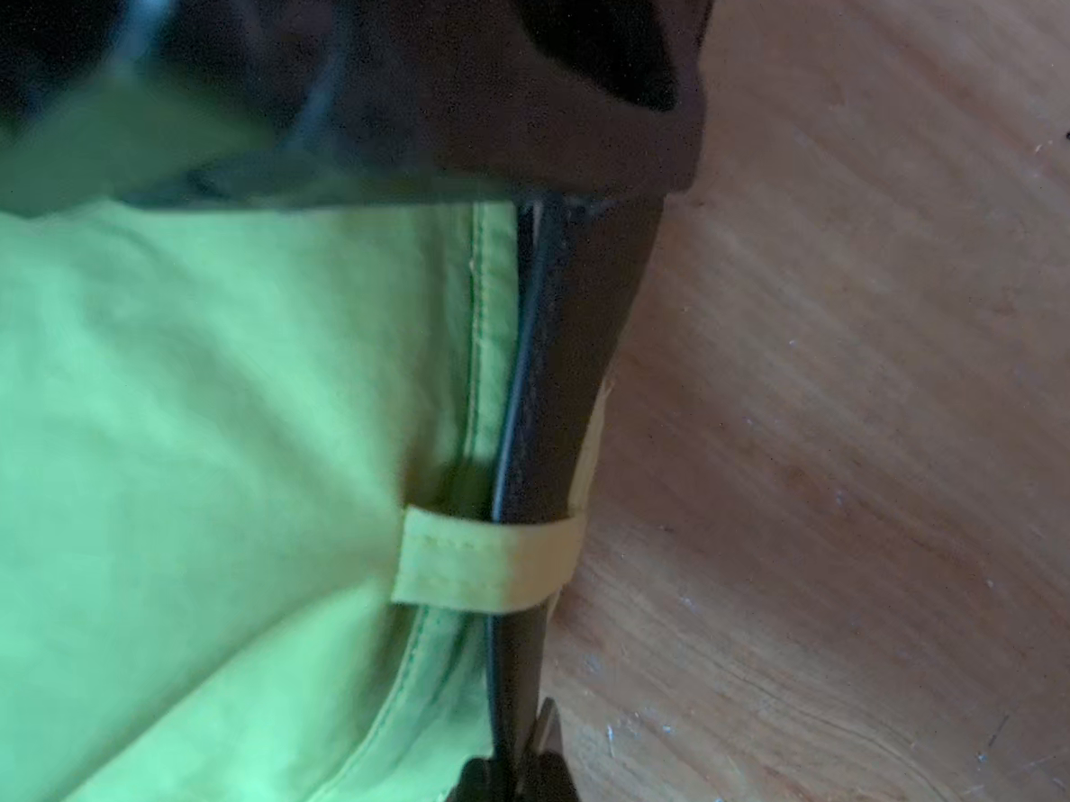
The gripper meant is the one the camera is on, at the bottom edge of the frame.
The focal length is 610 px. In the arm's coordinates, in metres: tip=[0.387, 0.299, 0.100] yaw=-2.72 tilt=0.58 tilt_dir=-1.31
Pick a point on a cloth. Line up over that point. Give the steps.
Cloth: pixel (13, 401)
Going straight down, the gripper lands at: (520, 794)
Offset right in the picture: about -0.067 m
Offset up in the picture: about 0.054 m
Picture right, in the arm's axes = (cos(yaw), sin(yaw)) = (cos(-2.72), sin(-2.72)) = (-0.912, -0.409)
Picture up, in the arm's axes = (-sin(yaw), cos(yaw)) = (0.409, -0.912)
Move = offset right * picture right + offset up * picture up = -0.067 * (-0.912, -0.409) + 0.054 * (0.409, -0.912) = (0.083, -0.022) m
Goal = tip + move = (0.387, 0.299) + (0.083, -0.022) = (0.470, 0.277) m
Distance to move = sqrt(0.083^2 + (-0.022)^2) = 0.086 m
Lined up before the move (within 0.02 m)? 0.086 >= 0.02, so no
